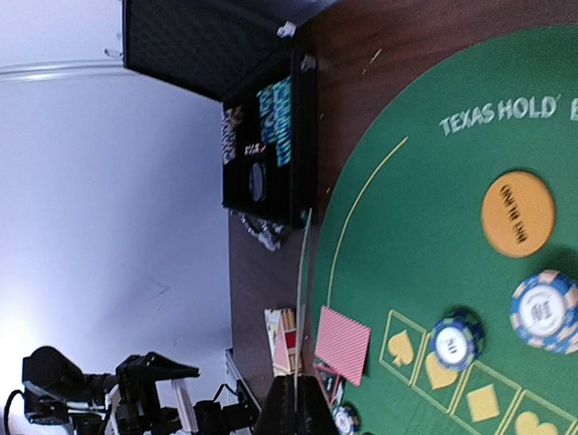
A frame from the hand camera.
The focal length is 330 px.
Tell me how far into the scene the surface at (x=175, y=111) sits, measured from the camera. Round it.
67 cm.
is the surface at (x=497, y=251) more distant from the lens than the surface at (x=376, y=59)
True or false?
False.
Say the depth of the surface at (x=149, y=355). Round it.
37 cm.
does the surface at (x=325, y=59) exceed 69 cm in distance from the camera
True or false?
False.
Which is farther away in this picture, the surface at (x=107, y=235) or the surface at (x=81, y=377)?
The surface at (x=107, y=235).
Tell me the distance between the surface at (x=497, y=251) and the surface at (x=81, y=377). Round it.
46 cm.
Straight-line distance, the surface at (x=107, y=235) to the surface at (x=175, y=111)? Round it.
32 cm.
